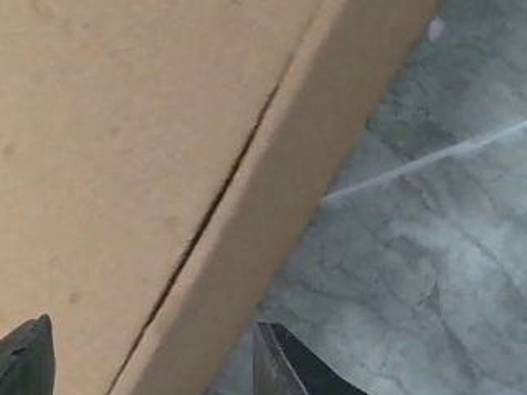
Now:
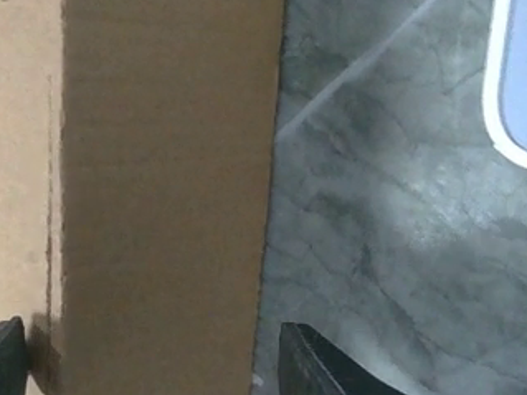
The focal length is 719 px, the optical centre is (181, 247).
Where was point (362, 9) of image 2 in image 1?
[479, 104]
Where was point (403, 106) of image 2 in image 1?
[498, 188]
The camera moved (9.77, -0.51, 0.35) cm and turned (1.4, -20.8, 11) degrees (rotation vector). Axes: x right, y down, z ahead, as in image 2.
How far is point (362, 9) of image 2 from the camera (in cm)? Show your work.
In image 1: (479, 104)
Lens distortion: small
Without the rotation = (479, 104) rotated by (-1.4, 20.8, -11) degrees = (808, -9)
Disparity in x = 808 - 362 = 446 px
Pixels from centre = 808 - 181 = 627 px
Depth = (focal length · move right - pixels from centre · move ahead) / disparity = (719 · 9.77 - 627 · 0.35) / 446 = (7024.63 - 219.45) / 446 = 6805.18 / 446 = 15.3 cm
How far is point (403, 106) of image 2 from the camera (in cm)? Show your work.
In image 1: (498, 188)
Lens distortion: small
Without the rotation = (498, 188) rotated by (-1.4, 20.8, -11) degrees = (863, 86)
Disparity in x = 863 - 403 = 460 px
Pixels from centre = 863 - 181 = 682 px
Depth = (focal length · move right - pixels from centre · move ahead) / disparity = (719 · 9.77 - 682 · 0.35) / 460 = (7024.63 - 238.7) / 460 = 6785.93 / 460 = 14.8 cm
